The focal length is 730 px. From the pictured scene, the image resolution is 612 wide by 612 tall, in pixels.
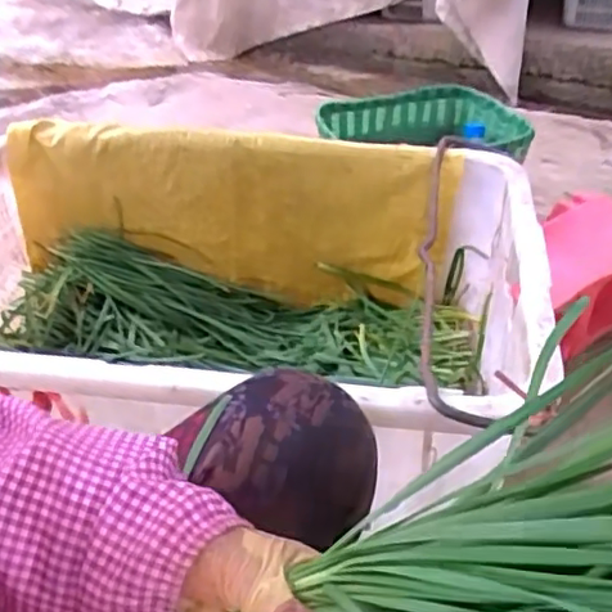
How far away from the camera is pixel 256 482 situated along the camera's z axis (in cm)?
44.7

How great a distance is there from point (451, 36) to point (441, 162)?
5.128 feet

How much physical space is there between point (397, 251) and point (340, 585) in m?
0.68

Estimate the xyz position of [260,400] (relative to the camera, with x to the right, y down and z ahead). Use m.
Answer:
(-0.029, 0.061, 0.471)

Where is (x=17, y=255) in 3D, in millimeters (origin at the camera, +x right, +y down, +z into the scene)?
(-378, -66, 963)

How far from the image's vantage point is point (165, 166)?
37.66 inches

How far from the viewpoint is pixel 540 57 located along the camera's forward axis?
2.34m

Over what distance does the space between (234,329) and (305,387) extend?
0.52m

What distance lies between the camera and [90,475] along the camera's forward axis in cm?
37.7

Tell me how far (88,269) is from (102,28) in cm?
181.2

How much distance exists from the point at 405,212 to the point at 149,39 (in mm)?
1846

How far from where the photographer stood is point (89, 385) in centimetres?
57.3

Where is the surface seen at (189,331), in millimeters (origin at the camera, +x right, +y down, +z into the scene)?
(-153, 33, 965)

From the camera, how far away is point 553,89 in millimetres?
2386

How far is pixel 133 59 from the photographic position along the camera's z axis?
2454 millimetres

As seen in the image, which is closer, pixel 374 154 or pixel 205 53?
pixel 374 154

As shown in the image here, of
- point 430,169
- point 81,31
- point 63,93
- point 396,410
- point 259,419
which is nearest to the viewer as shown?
point 259,419

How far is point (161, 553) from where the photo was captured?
34.8 cm

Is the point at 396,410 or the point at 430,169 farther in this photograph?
the point at 430,169

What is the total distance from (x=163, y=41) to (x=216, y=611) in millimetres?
2392

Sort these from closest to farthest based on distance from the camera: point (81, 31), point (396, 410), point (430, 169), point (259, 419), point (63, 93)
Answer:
point (259, 419), point (396, 410), point (430, 169), point (63, 93), point (81, 31)

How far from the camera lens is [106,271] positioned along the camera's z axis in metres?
0.97

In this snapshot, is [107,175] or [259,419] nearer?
[259,419]
